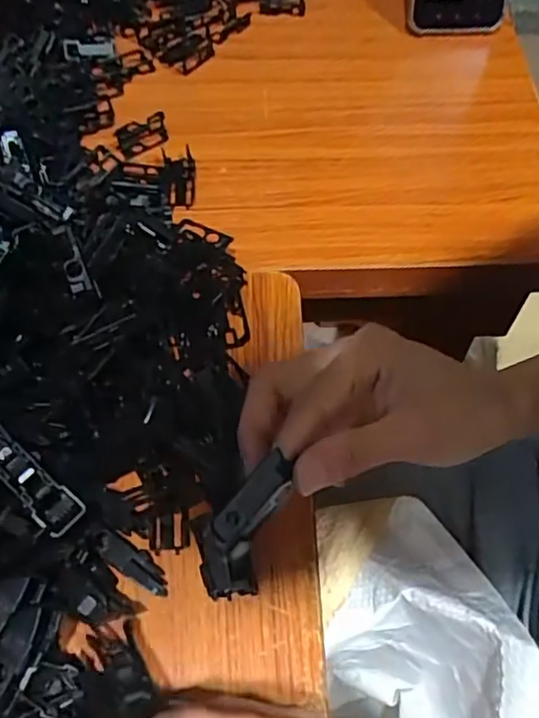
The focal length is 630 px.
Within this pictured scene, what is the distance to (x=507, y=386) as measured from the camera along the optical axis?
278 mm

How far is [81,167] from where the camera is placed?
0.41m

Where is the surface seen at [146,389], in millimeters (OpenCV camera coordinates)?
(-64, 17, 332)

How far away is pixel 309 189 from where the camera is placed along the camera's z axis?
447 mm

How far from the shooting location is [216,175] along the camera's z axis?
17.97 inches

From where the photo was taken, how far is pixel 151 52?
0.53m

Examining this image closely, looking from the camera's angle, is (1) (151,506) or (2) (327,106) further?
(2) (327,106)

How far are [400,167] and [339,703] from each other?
0.41 metres

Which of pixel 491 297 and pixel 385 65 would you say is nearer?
pixel 491 297

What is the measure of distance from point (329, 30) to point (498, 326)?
0.942 feet

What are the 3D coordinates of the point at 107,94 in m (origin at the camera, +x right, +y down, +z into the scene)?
(-0.123, -0.199, 0.496)

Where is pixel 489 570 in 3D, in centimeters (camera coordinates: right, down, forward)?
(13.8, 13.3, 38.1)

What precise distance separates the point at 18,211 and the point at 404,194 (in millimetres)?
252

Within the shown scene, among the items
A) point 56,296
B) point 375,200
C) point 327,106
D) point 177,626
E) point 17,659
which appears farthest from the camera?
point 327,106

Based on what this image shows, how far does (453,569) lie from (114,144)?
0.37m

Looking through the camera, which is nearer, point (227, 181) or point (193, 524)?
point (193, 524)

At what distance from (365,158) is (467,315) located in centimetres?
14.0

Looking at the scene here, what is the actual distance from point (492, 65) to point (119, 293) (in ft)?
1.25

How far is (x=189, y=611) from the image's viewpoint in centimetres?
29.9

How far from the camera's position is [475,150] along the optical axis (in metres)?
0.47

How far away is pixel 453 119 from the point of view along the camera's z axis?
49.4 cm

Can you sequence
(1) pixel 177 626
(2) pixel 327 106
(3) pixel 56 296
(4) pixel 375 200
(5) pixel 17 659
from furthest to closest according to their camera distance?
(2) pixel 327 106, (4) pixel 375 200, (3) pixel 56 296, (1) pixel 177 626, (5) pixel 17 659

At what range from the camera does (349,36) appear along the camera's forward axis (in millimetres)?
548
